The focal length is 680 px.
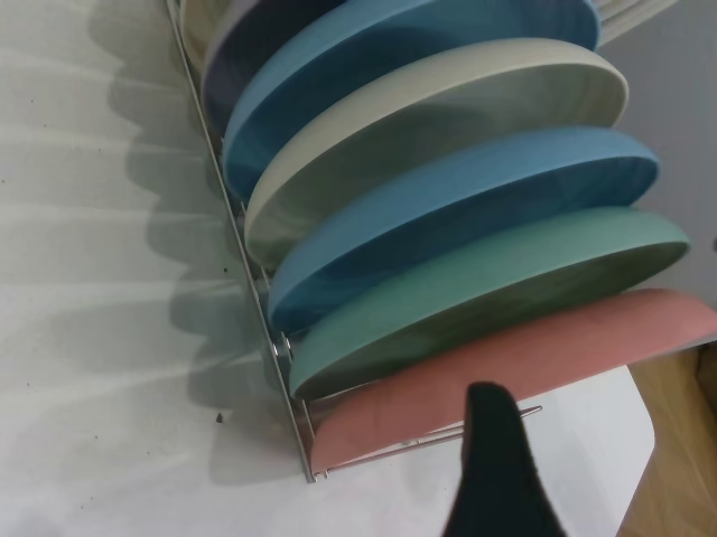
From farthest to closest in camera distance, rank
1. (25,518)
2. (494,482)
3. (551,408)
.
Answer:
(551,408) → (25,518) → (494,482)

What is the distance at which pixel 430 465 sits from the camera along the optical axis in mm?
379

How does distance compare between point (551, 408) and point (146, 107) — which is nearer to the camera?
point (146, 107)

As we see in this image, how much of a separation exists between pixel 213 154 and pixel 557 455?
310mm

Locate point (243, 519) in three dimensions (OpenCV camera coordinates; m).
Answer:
(-0.051, 0.102, 0.288)

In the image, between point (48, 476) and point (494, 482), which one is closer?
point (494, 482)

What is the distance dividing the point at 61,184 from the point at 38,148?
1.6cm

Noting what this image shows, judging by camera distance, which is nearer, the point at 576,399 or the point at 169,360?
the point at 169,360

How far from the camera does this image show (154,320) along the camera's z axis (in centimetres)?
28.5

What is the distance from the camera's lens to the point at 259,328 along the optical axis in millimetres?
322

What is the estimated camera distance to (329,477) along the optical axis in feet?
1.07

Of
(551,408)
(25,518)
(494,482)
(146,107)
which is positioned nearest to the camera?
(494,482)

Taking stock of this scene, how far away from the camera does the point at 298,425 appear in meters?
0.32

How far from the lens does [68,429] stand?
9.79 inches

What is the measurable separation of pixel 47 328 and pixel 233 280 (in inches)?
3.45

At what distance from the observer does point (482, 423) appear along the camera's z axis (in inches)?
4.28

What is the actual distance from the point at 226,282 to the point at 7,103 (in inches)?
4.45

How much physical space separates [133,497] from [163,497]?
0.47 inches

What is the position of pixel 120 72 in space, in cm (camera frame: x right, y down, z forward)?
(-10.9, -9.1, 30.8)

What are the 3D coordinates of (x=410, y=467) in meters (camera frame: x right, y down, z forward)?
(0.024, 0.102, 0.368)

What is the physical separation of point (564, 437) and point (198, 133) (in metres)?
0.33

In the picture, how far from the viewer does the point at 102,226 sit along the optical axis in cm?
28.1

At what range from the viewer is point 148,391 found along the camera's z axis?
0.27m
